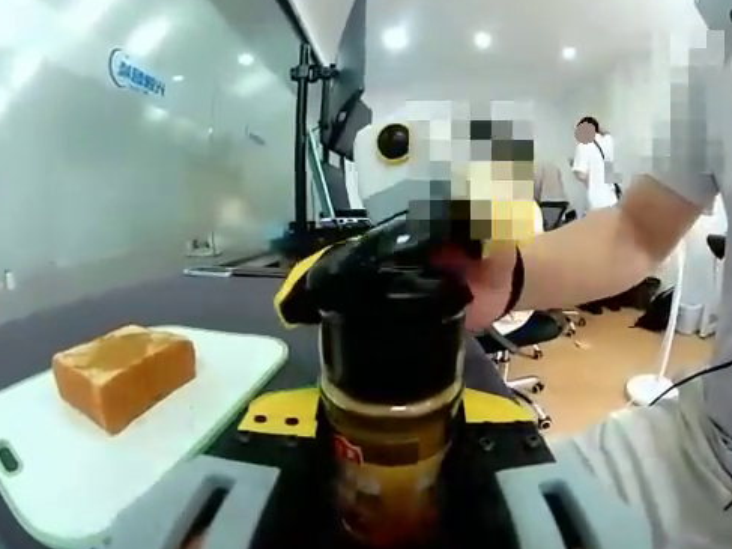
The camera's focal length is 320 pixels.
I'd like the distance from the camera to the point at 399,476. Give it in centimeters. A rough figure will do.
Approximately 8 centimeters.
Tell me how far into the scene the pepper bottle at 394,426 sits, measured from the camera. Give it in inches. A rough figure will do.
Approximately 3 inches.
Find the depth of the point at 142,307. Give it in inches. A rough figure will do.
Approximately 17 inches.
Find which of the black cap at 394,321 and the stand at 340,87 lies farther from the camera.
I think the stand.
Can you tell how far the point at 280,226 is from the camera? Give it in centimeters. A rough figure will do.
The point at 280,226 sits about 177 centimeters away.
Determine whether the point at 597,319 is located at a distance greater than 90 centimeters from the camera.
Yes
